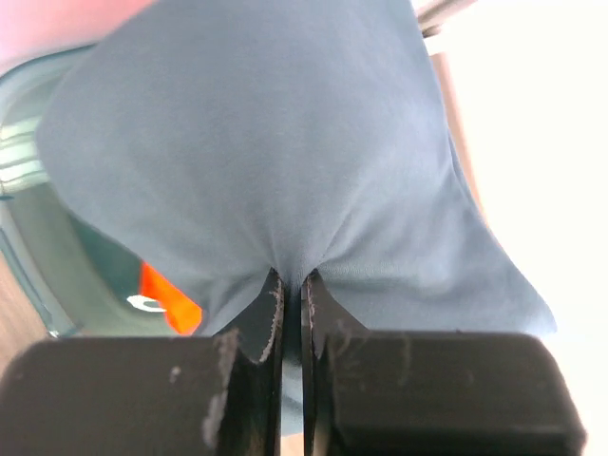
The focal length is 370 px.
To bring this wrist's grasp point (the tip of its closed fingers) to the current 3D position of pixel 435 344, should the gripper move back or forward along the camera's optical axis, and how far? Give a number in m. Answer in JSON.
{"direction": "back", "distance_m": 0.115}

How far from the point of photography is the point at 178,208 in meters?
0.16

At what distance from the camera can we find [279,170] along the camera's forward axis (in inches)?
5.90

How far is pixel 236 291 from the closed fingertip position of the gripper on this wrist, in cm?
2.4

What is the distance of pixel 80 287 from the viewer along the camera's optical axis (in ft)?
1.07

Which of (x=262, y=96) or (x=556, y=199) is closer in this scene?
(x=262, y=96)

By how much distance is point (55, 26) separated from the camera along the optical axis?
0.21m

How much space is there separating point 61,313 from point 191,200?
248 mm

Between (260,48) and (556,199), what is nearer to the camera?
(260,48)

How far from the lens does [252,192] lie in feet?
0.49

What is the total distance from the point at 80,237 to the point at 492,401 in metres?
0.36

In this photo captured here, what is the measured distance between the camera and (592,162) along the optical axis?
0.43 meters

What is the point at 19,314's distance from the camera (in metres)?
0.31

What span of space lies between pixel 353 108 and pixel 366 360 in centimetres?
14.5

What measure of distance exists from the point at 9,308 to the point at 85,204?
0.21m

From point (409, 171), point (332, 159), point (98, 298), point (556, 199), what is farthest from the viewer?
point (556, 199)

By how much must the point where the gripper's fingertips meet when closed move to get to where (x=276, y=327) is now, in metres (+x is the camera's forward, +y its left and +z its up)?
(-0.061, 0.003, -0.005)

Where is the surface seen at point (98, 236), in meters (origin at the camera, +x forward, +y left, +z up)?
(0.331, 0.185, -0.005)

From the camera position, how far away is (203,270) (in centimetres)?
15.2

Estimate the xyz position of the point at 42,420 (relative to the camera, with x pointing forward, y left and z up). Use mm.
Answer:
(29, 21, -15)

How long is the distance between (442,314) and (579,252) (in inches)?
17.33

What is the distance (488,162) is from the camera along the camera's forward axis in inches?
21.34

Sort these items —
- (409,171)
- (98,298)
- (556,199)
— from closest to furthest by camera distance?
(409,171), (98,298), (556,199)

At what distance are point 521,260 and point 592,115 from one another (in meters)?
0.23

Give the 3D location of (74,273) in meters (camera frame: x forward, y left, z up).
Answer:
(0.325, 0.202, -0.038)

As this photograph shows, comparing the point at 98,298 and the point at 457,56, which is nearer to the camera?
the point at 98,298

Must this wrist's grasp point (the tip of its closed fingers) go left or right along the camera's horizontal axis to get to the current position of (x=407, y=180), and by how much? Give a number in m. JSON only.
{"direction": "right", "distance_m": 0.050}
